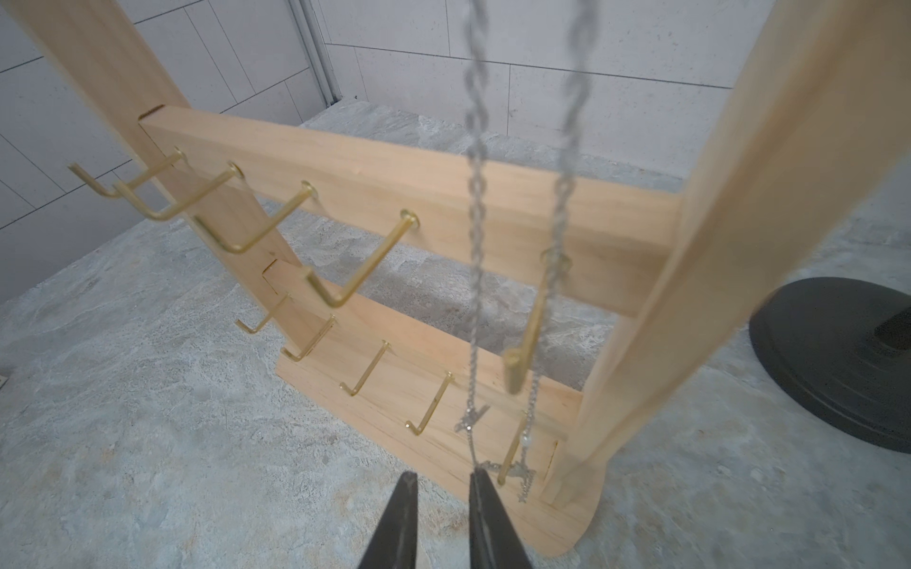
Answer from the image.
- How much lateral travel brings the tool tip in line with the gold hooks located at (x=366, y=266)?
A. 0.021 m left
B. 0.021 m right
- A.
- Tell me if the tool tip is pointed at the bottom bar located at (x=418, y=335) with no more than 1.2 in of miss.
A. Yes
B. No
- A.
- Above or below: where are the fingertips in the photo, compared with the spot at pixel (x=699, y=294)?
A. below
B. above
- A.
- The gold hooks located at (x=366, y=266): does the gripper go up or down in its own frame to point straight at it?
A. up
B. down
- A.
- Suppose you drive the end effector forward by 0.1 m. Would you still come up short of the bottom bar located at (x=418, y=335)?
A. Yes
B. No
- B.
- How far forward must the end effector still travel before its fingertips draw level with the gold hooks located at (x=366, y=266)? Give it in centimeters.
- 1.7 cm
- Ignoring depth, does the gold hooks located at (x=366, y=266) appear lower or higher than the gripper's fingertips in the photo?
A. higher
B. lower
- A.
